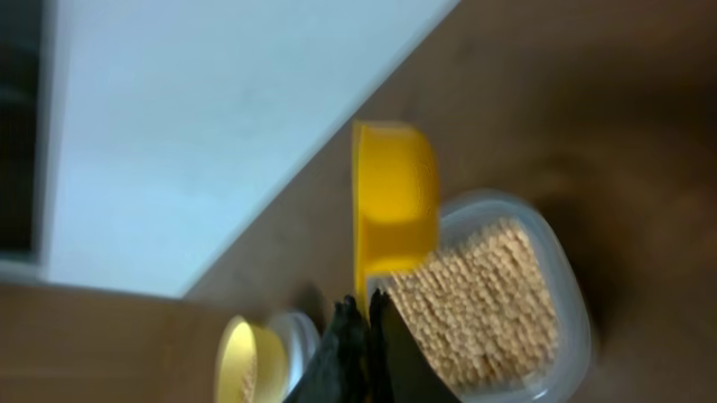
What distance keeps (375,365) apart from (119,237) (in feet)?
2.98

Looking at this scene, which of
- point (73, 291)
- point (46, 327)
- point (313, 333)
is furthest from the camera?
point (73, 291)

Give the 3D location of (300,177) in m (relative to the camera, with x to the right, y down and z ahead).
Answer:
(-0.096, -0.039, 0.645)

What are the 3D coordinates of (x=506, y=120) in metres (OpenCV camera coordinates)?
(0.134, -0.070, 0.321)

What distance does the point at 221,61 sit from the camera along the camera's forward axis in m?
0.46

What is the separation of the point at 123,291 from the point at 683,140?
4.096 ft

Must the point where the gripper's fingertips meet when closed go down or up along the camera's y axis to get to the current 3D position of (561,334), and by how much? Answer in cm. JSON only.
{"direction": "down", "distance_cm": 2.9}

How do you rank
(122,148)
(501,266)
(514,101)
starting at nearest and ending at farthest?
1. (501,266)
2. (514,101)
3. (122,148)

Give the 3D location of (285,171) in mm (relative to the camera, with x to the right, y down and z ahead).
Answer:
(-126, -50, 655)

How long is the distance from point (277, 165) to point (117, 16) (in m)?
0.30

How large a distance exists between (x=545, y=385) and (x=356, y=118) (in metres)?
0.43

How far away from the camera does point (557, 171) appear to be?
27.0 centimetres

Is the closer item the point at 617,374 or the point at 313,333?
the point at 617,374

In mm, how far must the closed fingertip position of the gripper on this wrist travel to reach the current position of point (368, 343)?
20

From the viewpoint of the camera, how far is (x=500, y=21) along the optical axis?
0.36 m

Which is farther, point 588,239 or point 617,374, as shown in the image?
point 588,239

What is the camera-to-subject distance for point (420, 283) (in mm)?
283

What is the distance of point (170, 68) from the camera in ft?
1.53

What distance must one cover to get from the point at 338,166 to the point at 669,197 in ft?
1.29

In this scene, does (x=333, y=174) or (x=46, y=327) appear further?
(x=46, y=327)

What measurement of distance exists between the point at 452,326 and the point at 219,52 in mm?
413

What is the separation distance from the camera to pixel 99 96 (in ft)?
1.62

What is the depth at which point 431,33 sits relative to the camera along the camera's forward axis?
44.7 centimetres

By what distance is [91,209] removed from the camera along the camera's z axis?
0.71 metres

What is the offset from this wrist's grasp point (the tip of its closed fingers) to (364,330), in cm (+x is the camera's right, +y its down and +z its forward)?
(0.2, -0.6, -1.4)

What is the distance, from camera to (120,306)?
3.414 feet

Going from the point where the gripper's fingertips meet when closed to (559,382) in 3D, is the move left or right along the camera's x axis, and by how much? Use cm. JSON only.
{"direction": "right", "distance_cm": 9.4}
